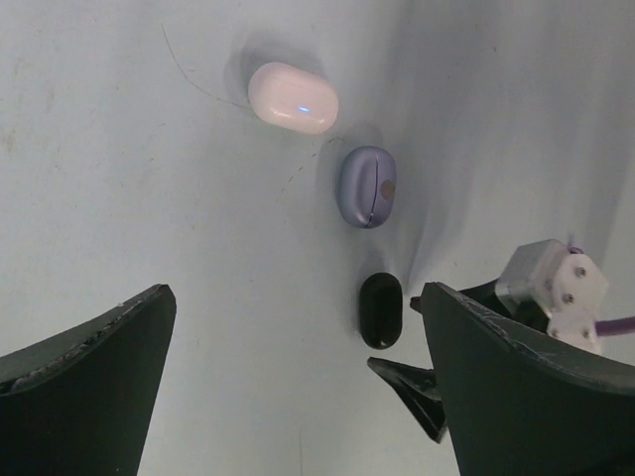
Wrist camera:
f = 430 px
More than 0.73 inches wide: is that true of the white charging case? Yes.
